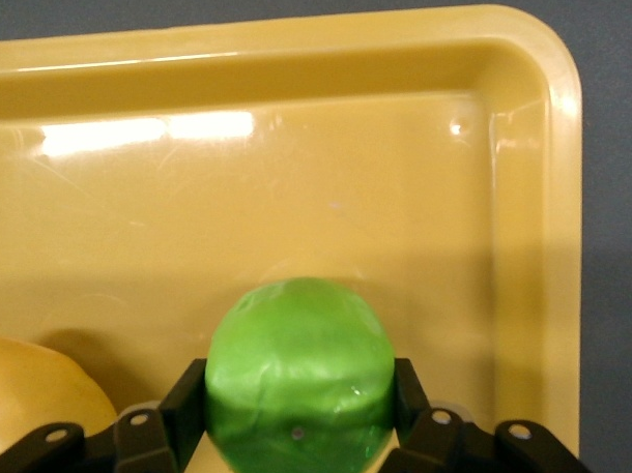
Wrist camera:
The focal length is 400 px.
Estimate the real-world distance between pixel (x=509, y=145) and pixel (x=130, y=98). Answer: 16.5 cm
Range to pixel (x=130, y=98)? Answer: 17.5 cm
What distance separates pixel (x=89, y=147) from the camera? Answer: 18.4 cm
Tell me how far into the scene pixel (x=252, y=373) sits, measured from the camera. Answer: 12.0 cm
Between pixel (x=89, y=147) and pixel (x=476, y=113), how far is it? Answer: 17.5 cm
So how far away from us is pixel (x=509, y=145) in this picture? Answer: 16.9 cm
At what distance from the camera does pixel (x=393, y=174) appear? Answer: 18.0 cm
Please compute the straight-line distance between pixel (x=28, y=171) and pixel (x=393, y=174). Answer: 16.9 cm
